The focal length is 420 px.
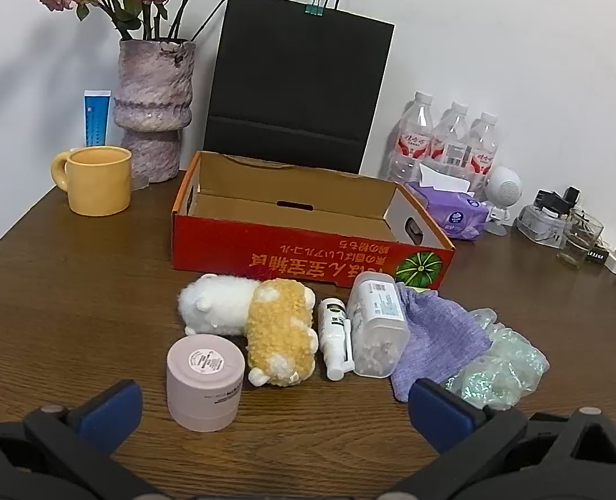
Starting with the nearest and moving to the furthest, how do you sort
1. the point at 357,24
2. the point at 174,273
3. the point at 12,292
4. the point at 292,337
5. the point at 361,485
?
the point at 361,485, the point at 292,337, the point at 12,292, the point at 174,273, the point at 357,24

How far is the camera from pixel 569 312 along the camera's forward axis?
0.583 m

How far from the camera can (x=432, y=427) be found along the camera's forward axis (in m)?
0.120

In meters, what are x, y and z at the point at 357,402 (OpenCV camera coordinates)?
(0.044, 0.128, 0.338)

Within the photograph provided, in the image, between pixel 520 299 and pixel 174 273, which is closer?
pixel 174 273

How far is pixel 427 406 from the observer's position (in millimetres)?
125

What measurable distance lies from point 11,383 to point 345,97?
0.576 m

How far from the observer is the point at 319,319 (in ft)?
1.316

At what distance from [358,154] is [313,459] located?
19.65 inches

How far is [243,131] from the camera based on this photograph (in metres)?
0.630

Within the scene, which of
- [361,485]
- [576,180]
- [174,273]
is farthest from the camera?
[576,180]

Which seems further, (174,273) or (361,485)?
(174,273)

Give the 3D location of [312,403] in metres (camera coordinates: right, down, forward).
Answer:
(0.005, 0.125, 0.327)

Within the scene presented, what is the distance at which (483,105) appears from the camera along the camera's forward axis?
0.763m

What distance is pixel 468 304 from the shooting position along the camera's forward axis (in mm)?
529

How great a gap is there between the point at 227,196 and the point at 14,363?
1.416 feet

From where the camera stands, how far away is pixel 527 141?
80.7 cm

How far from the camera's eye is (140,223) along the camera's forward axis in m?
0.537

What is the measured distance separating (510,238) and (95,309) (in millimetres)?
774

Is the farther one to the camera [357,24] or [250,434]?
[357,24]

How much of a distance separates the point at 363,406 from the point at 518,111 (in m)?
0.728

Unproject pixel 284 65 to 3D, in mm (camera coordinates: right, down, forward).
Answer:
(-32, -278, 589)

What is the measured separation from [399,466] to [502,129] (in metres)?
0.737
